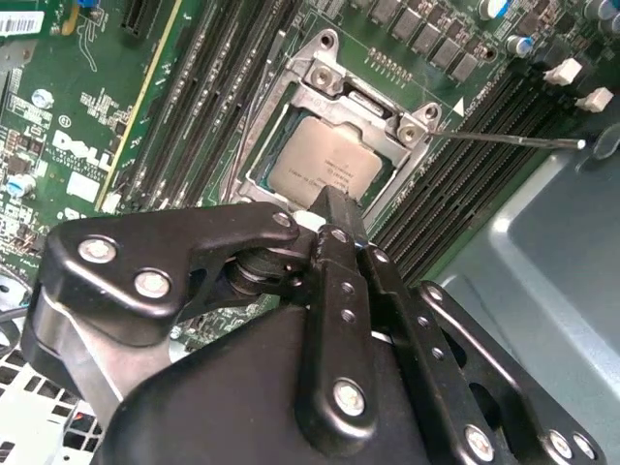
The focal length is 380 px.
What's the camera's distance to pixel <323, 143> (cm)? 17.3 cm.
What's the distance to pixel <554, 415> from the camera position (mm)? 87 mm.
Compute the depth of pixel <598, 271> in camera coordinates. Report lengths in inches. 5.8 in.
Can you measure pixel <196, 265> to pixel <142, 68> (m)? 0.117 m.
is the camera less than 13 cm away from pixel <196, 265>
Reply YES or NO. YES.
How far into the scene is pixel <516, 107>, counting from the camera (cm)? 17.3 cm.
